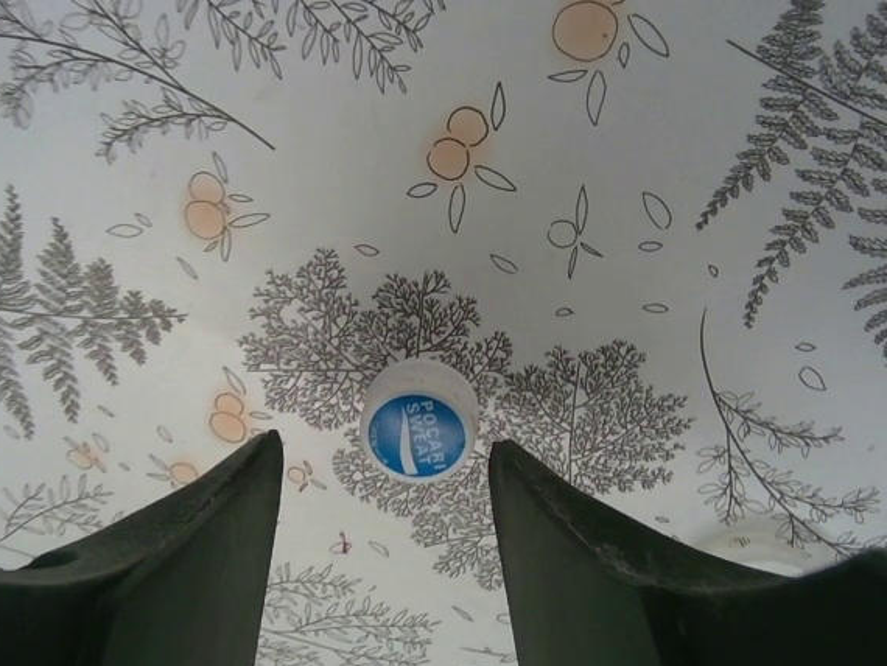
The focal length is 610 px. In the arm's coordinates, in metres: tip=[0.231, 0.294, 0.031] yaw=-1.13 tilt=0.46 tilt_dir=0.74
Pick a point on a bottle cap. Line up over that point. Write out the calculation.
Bottle cap: pixel (419, 420)
Going straight down, the gripper lands at: (387, 442)
Gap right in the image ~ 0.007 m
Gap up in the image ~ 0.006 m
Image right, in the arm's axes = (cos(yaw), sin(yaw)) = (cos(-1.13), sin(-1.13)) = (0.427, -0.904)
Image up, in the arm's axes = (-sin(yaw), cos(yaw)) = (0.904, 0.427)
Move = gap right * image right + gap up * image up = 0.007 * (0.427, -0.904) + 0.006 * (0.904, 0.427) = (0.008, -0.004) m
Goal = tip + move = (0.231, 0.294) + (0.008, -0.004) = (0.239, 0.290) m
Length of the move = sqrt(0.008**2 + (-0.004)**2) = 0.009 m
Lined up already (within 0.02 m)? 0.009 < 0.02, so yes
